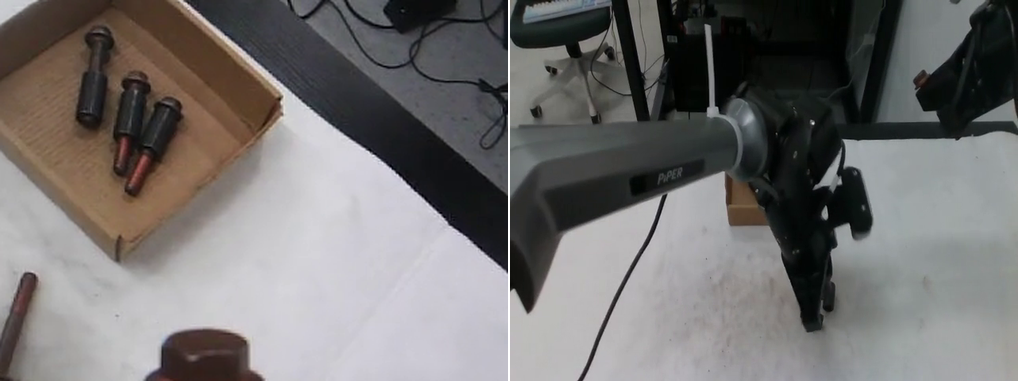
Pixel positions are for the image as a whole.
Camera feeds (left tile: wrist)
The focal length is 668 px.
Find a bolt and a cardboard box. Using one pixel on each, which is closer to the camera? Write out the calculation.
Bolt: pixel (203, 359), depth ≈ 10.1 cm
Cardboard box: pixel (31, 95), depth ≈ 45.5 cm
Depths: 10.1 < 45.5
Closer to the camera: bolt
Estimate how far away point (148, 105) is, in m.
0.466
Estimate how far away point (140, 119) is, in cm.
44.9
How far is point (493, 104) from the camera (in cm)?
149.0
